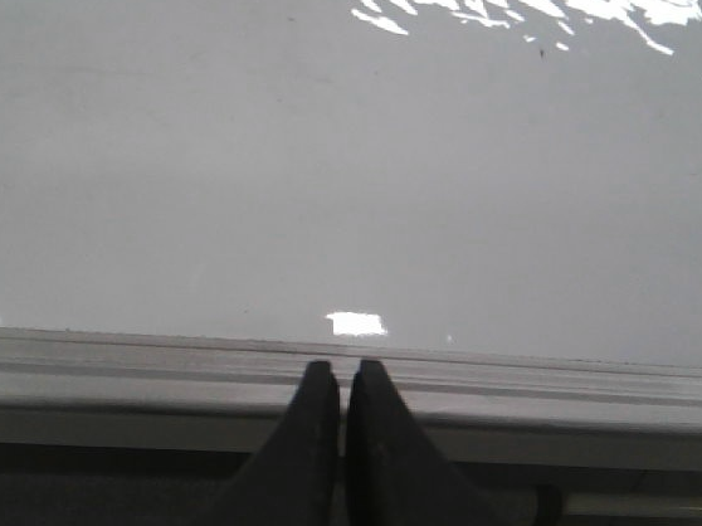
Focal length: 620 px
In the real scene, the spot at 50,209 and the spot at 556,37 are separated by 15.8 cm, point to point.
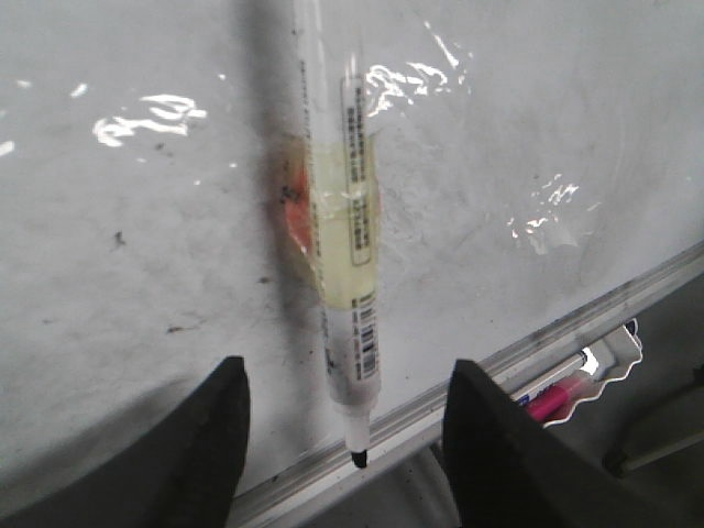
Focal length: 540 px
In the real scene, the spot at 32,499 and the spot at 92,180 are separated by 7.5 cm, point to point.
